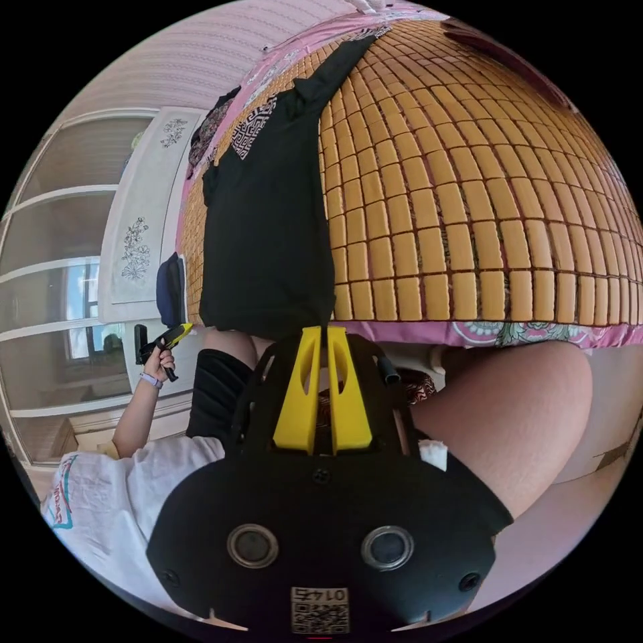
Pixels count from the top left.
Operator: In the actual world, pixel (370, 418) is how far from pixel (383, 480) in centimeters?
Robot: Roughly 2.5 centimeters
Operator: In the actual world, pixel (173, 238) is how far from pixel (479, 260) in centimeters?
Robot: Roughly 141.7 centimeters
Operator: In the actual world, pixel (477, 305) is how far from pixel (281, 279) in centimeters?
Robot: Roughly 21.1 centimeters
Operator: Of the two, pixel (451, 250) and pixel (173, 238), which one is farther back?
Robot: Pixel (173, 238)
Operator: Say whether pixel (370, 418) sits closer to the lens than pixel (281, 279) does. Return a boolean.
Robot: True
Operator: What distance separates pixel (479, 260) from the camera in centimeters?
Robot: Roughly 10.6 centimeters
